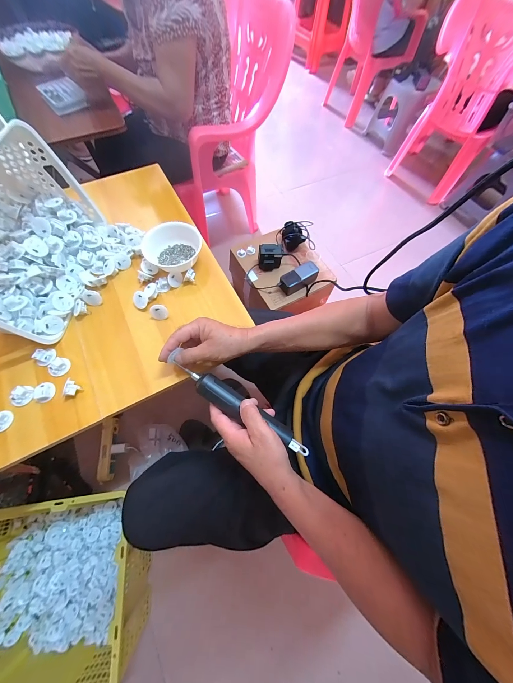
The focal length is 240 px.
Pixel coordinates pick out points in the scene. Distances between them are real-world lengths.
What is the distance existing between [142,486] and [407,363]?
0.444 m

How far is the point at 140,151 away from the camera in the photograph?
799 mm

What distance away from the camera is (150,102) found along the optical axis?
0.639 metres

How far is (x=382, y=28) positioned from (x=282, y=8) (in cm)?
113.8

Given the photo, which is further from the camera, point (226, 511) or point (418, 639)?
point (226, 511)

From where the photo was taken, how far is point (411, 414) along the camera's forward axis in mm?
239

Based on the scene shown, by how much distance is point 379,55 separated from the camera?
138.3 cm

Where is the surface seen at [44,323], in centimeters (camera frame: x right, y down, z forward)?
(-37.4, -3.2, 41.9)

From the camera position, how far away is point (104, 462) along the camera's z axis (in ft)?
2.452

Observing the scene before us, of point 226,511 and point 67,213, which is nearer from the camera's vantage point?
point 226,511

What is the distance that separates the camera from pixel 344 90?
173.4cm

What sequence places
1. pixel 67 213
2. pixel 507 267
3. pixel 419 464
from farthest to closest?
pixel 67 213 > pixel 419 464 > pixel 507 267

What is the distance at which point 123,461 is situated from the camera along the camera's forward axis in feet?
2.567

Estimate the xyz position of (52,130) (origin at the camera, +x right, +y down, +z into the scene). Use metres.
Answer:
(-0.572, -0.594, 0.668)

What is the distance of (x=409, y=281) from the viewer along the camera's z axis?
317 millimetres

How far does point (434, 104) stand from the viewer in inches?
44.27

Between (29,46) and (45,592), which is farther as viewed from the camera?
(29,46)

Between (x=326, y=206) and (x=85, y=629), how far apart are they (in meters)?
1.949

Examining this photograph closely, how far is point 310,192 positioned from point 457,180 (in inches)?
29.77

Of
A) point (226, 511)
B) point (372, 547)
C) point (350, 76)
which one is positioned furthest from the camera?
point (350, 76)

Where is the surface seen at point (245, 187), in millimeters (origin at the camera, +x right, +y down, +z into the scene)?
(-48, -649, 1001)

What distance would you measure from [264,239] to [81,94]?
66.8cm

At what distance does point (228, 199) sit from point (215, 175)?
0.446 m
